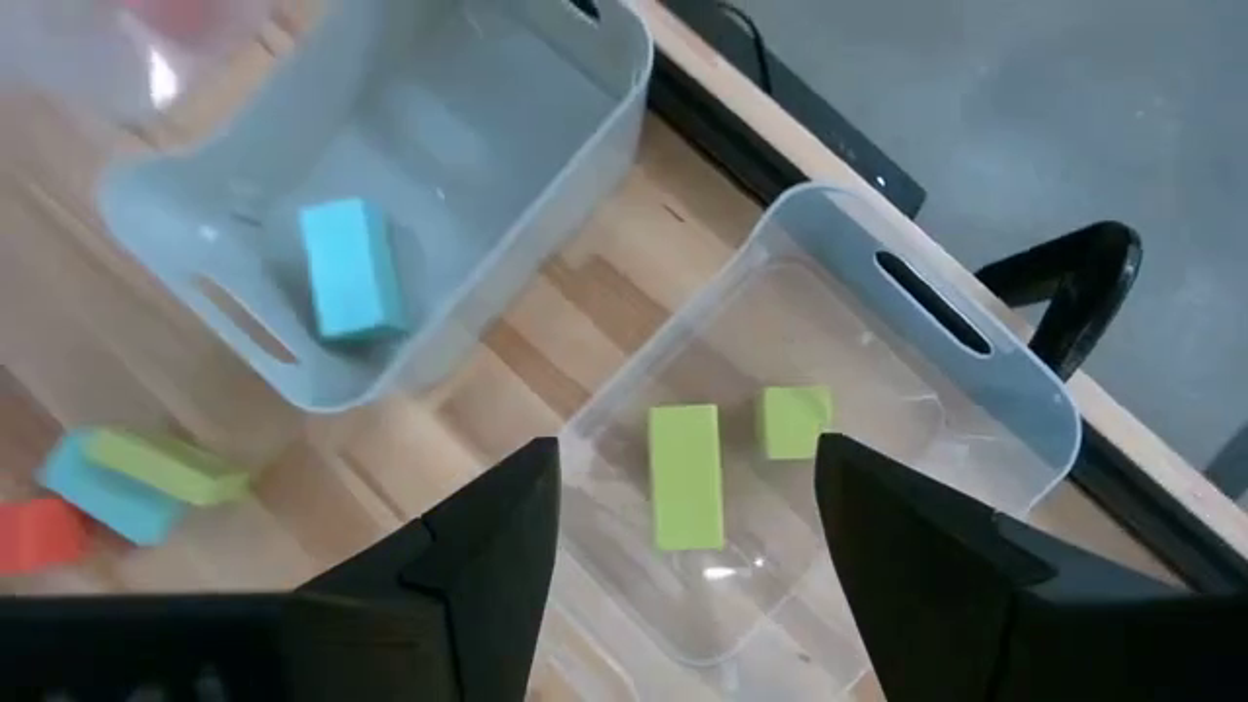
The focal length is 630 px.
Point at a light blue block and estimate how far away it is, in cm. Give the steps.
Location: (137, 509)
Endpoints: (54, 449), (168, 532)
Size in pixels = √((168 - 54)² + (532 - 449)²) = 141 px
Real size ≈ 6.6 cm
Distance from the camera = focal length × real size / size in pixels = 630 × 6.6 / 141 = 29.5 cm
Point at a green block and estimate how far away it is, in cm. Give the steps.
Location: (687, 480)
Endpoints: (682, 407), (690, 549)
Size in pixels = √((690 - 682)² + (549 - 407)²) = 142 px
Real size ≈ 6.0 cm
Distance from the camera = focal length × real size / size in pixels = 630 × 6.0 / 142 = 26.6 cm
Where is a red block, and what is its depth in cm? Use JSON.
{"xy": [41, 523], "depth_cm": 28.9}
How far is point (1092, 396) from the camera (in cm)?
29.1
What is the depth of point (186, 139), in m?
0.328
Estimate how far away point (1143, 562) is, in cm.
29.0
